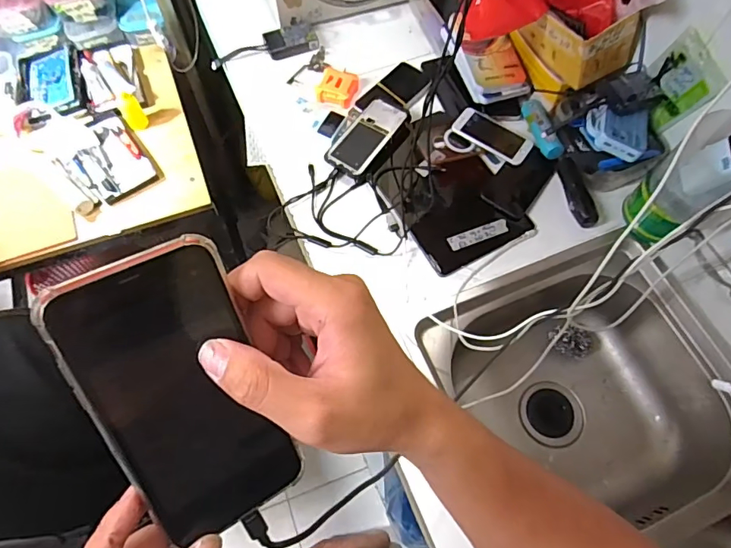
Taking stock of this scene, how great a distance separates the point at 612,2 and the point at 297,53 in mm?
520

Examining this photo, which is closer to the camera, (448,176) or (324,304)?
(324,304)

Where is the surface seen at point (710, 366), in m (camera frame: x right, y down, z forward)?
(0.478, 0.128, 0.659)

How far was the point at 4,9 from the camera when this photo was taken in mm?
925

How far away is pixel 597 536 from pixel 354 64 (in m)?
0.829

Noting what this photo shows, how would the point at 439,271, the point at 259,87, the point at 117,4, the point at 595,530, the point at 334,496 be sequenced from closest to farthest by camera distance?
the point at 595,530, the point at 439,271, the point at 259,87, the point at 117,4, the point at 334,496

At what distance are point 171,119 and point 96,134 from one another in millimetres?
135

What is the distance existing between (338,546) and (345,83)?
1.058 metres

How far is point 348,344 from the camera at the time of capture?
233 millimetres

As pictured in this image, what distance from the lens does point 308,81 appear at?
2.867ft

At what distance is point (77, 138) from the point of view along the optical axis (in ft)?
2.969

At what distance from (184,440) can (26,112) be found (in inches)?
36.94

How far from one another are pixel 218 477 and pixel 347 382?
91 mm

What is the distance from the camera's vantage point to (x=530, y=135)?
2.628 feet

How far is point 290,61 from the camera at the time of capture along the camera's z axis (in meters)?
0.874

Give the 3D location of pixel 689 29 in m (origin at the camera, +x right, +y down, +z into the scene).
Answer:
(0.421, -0.318, 0.609)

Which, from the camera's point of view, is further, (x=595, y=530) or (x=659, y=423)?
(x=659, y=423)

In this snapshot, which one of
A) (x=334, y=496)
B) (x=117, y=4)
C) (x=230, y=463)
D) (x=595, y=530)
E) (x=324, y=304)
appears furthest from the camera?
(x=334, y=496)

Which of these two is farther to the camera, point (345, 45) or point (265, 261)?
point (345, 45)

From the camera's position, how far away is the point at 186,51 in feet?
3.455

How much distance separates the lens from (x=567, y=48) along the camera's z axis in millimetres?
685

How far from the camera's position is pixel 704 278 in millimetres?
705

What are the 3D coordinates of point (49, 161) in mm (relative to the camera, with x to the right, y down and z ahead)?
(-573, -205, 889)
